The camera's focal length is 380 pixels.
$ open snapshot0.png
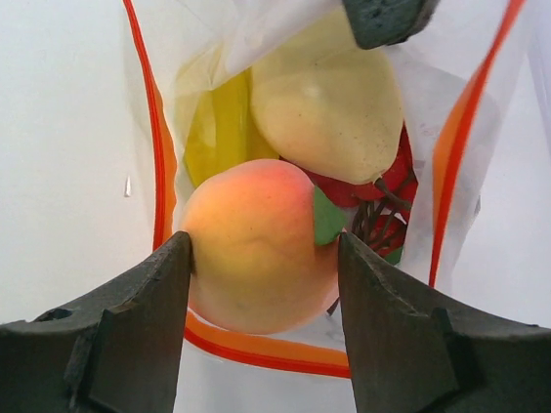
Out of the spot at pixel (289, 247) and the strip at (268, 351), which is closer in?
The closer one is the spot at pixel (289, 247).
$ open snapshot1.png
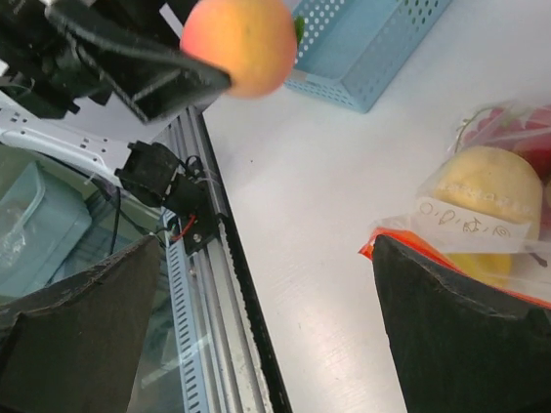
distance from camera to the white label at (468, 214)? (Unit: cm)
Somewhere near 27.7 cm.
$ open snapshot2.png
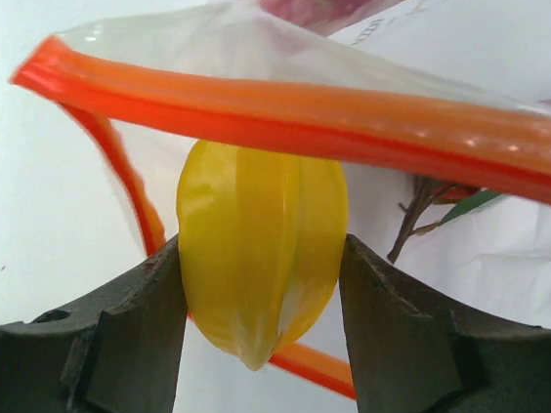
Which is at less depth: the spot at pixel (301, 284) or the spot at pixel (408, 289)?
The spot at pixel (408, 289), by the look of it.
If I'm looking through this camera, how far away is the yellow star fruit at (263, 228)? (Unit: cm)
It's about 10.4 cm away.
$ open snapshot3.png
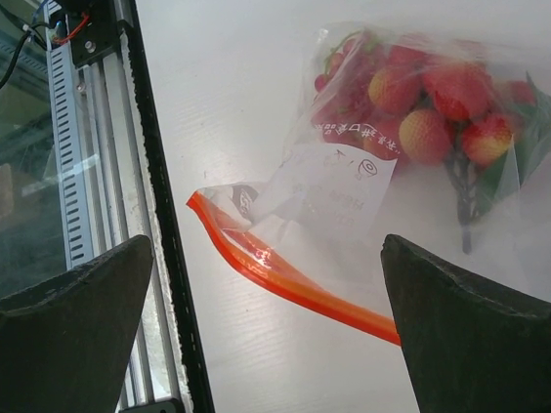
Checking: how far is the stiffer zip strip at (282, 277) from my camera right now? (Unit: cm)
Depth: 19.9 cm.
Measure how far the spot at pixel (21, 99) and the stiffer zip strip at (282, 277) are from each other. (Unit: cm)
Straight line: 51.3 cm.
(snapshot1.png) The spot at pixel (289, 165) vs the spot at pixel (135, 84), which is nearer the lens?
Pretty sure it's the spot at pixel (135, 84).
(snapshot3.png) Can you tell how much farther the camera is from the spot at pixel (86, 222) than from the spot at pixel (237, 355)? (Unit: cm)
It's 8.3 cm deeper.
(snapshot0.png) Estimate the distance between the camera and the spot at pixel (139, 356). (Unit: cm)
It's 8.1 cm away.
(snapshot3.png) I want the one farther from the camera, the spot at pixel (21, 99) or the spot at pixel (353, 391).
The spot at pixel (21, 99) is further.
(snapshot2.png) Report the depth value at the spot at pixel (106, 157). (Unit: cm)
I'd estimate 18.1 cm.
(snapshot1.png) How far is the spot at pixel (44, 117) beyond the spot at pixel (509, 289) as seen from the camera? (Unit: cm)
It's 5.8 cm farther away.
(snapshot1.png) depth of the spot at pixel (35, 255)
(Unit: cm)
It's about 85.3 cm away.
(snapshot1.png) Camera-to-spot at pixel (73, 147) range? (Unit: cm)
The spot at pixel (73, 147) sits about 55.1 cm away.
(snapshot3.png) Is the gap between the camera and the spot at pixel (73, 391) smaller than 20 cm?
Yep.
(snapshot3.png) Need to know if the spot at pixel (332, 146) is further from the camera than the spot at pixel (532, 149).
Nope.
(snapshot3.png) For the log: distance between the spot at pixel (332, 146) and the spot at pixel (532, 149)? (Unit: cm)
roughly 14.0 cm
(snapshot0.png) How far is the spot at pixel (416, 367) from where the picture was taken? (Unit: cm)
I'd say 7.0 cm.
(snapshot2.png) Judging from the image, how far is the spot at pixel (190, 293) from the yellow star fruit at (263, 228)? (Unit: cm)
roughly 3.7 cm
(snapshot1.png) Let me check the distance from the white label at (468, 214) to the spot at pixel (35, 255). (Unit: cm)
Just about 90.0 cm.
